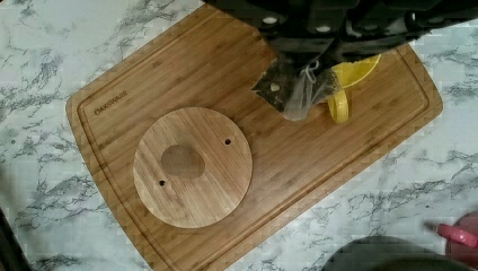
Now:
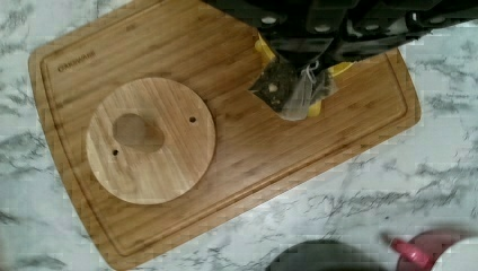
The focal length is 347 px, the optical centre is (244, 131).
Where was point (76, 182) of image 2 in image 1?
[128, 216]
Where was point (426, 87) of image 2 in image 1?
[443, 78]
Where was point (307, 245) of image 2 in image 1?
[354, 245]
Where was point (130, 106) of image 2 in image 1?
[168, 137]
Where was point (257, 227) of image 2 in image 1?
[304, 234]
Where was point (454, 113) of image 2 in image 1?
[474, 98]
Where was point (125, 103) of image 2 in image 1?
[163, 135]
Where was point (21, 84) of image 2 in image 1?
[62, 131]
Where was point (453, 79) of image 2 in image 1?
[468, 66]
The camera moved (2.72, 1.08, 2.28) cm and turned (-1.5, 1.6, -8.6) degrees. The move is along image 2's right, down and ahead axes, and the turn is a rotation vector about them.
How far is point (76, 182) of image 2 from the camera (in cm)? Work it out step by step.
Match in image 1: (128, 216)
Lens distortion: small
With the camera's turn undone = (128, 216) rotated by (1.5, -1.6, 8.6) degrees = (107, 188)
Disparity in x = 107 - 76 = 31 px
Pixels from centre = 107 - 244 = -137 px
Depth = (focal length × move right - pixels from centre × move ahead) / disparity = (347 × 2.72 - (-137) × 2.28) / 31 = (943.84 - (-312.36)) / 31 = 1256.2 / 31 = 40.5 cm
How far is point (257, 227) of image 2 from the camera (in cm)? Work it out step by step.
Match in image 1: (304, 234)
Lens distortion: small
With the camera's turn undone = (304, 234) rotated by (1.5, -1.6, 8.6) degrees = (278, 231)
Disparity in x = 278 - 257 = 21 px
Pixels from centre = 278 - 244 = 34 px
Depth = (focal length × move right - pixels from centre × move ahead) / disparity = (347 × 2.72 - 34 × 2.28) / 21 = (943.84 - 77.52) / 21 = 866.32 / 21 = 41.3 cm
